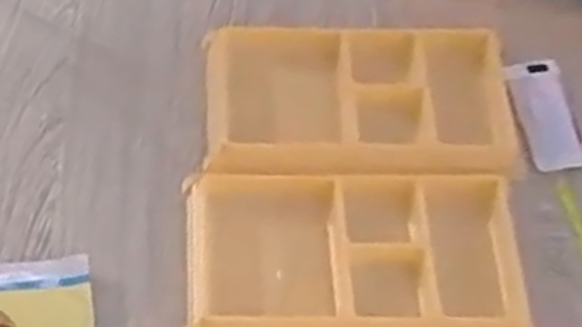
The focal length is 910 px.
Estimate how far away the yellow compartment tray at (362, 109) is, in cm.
42.3
